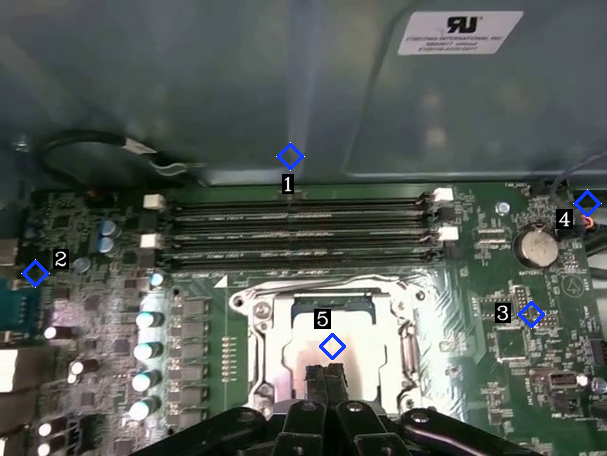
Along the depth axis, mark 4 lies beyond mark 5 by 48 mm.
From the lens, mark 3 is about 199 mm away.
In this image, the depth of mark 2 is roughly 194 mm.
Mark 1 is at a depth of 184 mm.
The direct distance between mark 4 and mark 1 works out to 191 mm.
